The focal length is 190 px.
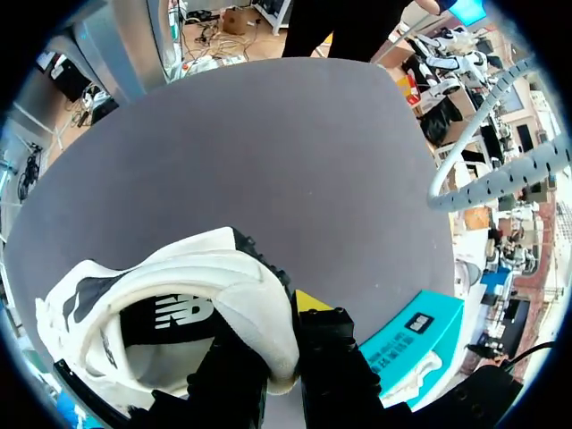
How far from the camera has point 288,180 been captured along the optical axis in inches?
11.54

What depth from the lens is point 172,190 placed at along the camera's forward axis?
0.24m

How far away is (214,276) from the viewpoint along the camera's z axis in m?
0.07

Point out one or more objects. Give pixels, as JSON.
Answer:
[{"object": "insole", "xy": [165, 312]}]

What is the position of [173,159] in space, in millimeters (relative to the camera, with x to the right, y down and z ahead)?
(-170, -92, 245)

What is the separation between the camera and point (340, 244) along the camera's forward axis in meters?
0.31

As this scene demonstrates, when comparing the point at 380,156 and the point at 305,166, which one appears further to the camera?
the point at 380,156

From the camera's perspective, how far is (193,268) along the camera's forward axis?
75 mm

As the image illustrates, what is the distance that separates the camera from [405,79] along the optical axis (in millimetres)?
1027

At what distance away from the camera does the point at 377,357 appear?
0.26m

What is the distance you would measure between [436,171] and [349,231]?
15.84 inches

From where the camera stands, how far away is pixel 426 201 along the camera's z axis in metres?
0.40

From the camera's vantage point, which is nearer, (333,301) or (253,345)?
(253,345)

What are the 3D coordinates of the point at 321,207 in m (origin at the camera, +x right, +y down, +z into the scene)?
(0.061, -0.018, 0.306)

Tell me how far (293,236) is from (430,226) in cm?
39.2

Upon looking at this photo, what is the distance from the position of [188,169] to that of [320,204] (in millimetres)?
217

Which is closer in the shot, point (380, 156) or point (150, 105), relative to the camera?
point (150, 105)

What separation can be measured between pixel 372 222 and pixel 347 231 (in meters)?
0.06
